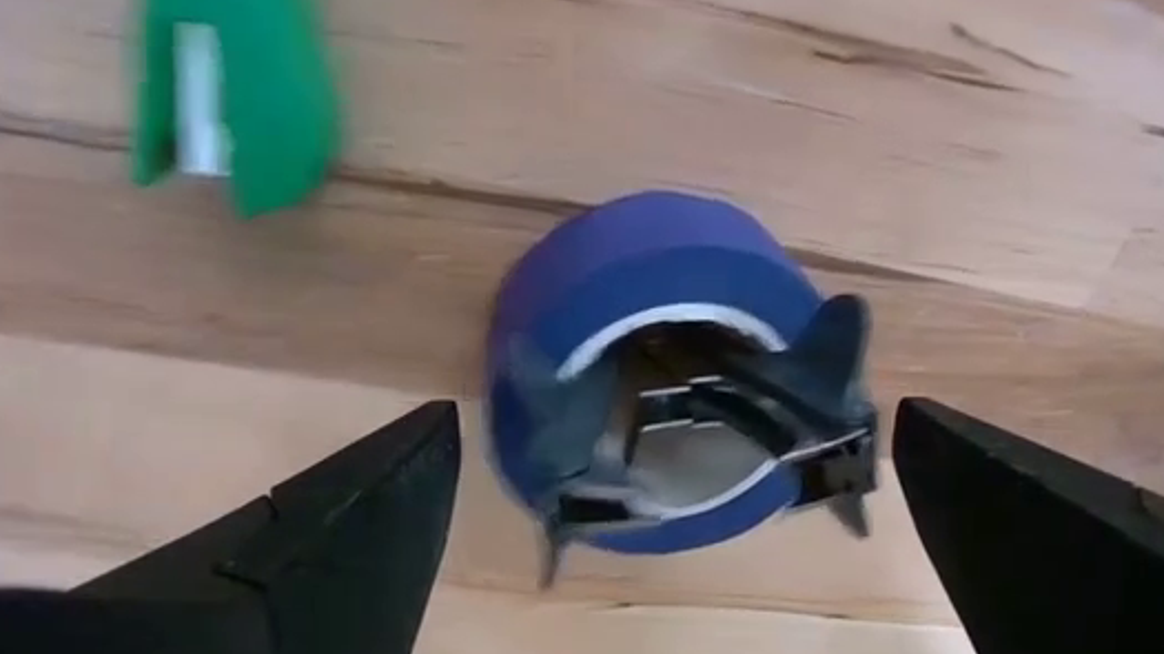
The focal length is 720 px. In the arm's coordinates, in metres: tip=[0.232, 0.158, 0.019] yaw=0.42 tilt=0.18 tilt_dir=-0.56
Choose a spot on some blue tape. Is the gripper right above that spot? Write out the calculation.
Blue tape: pixel (652, 358)
Going straight down, the gripper lands at: (683, 387)
Error right in the picture ≈ -0.004 m
Error up in the picture ≈ 0.002 m
Picture right, in the arm's axes = (cos(yaw), sin(yaw)) = (cos(0.42), sin(0.42)) = (0.913, 0.408)
Picture up, in the arm's axes = (-sin(yaw), cos(yaw)) = (-0.408, 0.913)
Move = error right × picture right + error up × picture up = -0.004 × (0.913, 0.408) + 0.002 × (-0.408, 0.913) = (-0.004, 0.000) m
Target = tip + move = (0.232, 0.158) + (-0.004, 0.000) = (0.228, 0.158) m
Distance to move = √((-0.004)² + 0.000²) = 0.004 m
Lined up (within 0.02 m)? 0.004 < 0.02, so yes
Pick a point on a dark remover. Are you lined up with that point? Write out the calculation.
Dark remover: pixel (752, 426)
Going straight down, the gripper lands at: (683, 387)
Error right in the picture ≈ 0.012 m
Error up in the picture ≈ -0.005 m
Picture right, in the arm's axes = (cos(yaw), sin(yaw)) = (cos(0.42), sin(0.42)) = (0.913, 0.408)
Picture up, in the arm's axes = (-sin(yaw), cos(yaw)) = (-0.408, 0.913)
Move = error right × picture right + error up × picture up = 0.012 × (0.913, 0.408) + (-0.005) × (-0.408, 0.913) = (0.013, 0.000) m
Target = tip + move = (0.232, 0.158) + (0.013, 0.000) = (0.245, 0.158) m
Distance to move = √(0.013² + 0.000²) = 0.013 m
Lined up (within 0.02 m)? 0.013 < 0.02, so yes
